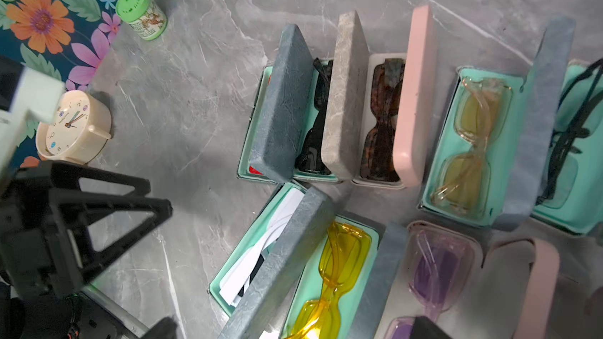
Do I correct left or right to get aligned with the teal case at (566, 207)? right
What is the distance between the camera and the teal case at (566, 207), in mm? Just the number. 212
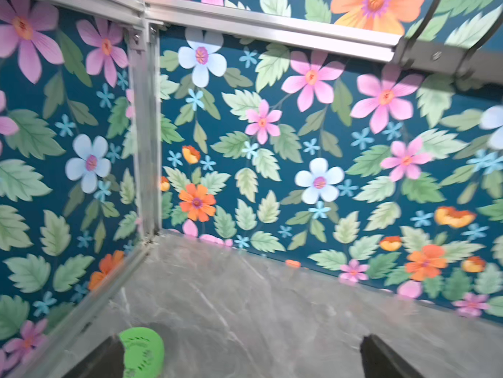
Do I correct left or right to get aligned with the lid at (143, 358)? left
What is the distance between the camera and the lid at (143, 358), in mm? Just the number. 280
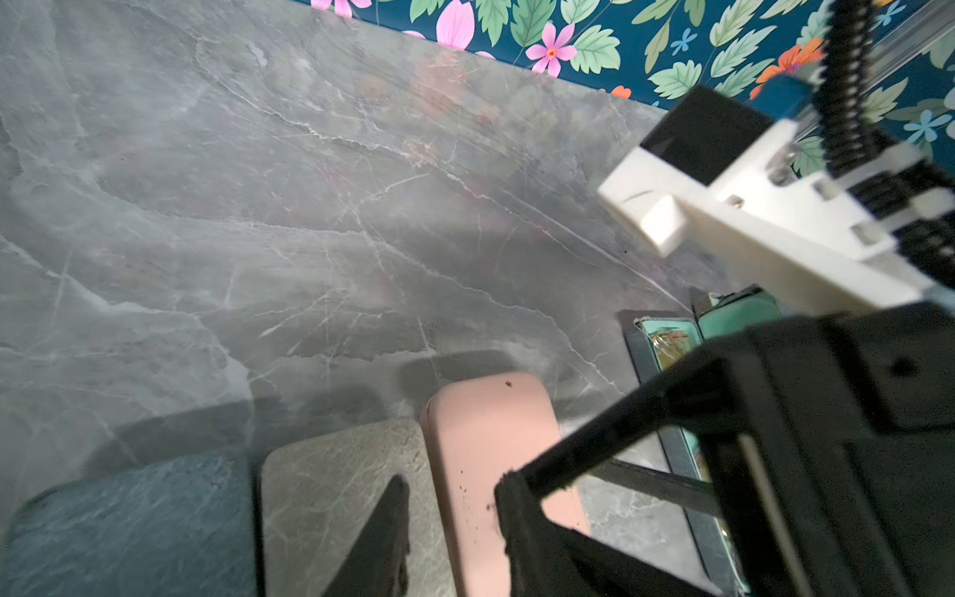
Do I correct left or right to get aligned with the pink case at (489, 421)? right
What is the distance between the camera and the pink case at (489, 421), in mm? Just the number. 167
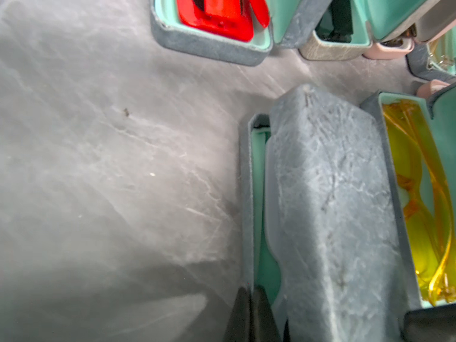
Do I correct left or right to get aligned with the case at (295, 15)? right
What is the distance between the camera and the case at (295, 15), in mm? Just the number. 95
